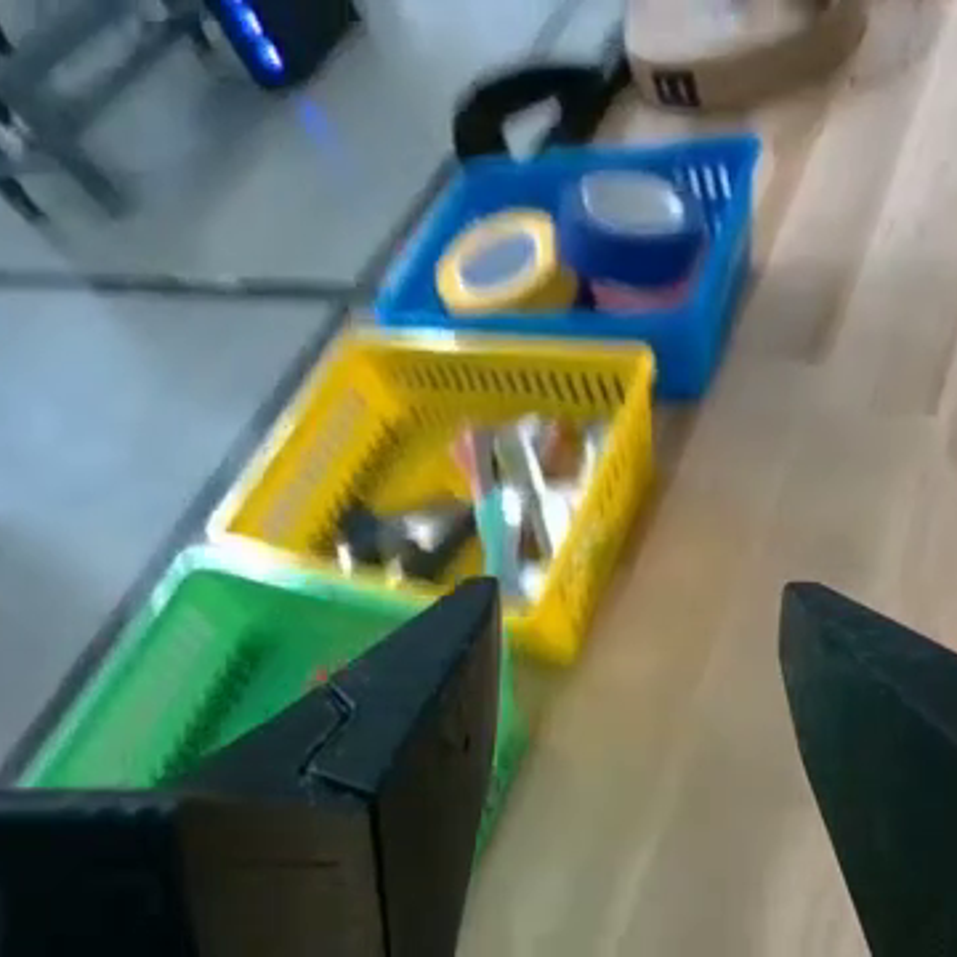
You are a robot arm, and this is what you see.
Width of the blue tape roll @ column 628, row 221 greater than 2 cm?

yes

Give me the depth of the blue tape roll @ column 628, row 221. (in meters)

Around 0.350 m.

